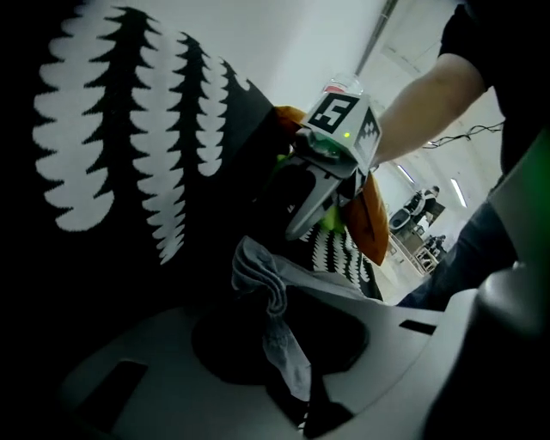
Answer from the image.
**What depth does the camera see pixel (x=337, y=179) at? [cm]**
13.5 cm

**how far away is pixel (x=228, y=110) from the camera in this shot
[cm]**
13.9 cm

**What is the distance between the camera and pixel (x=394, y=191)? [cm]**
292.7 cm

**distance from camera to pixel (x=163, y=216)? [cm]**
11.1 cm

